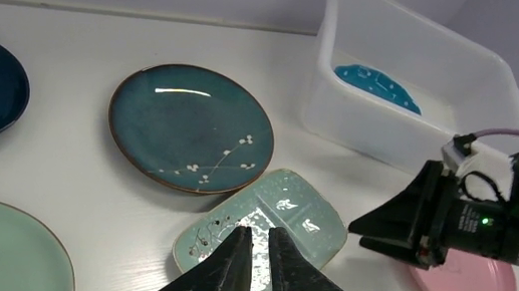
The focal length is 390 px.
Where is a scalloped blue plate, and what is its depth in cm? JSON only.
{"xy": [187, 124], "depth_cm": 51.8}
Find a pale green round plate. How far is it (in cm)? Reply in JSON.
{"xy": [6, 257], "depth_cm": 35.8}
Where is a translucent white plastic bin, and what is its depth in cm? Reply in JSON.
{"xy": [464, 89], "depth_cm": 78.5}
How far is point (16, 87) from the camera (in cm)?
43.6
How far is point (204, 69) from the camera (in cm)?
55.8
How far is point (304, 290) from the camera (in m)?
0.084
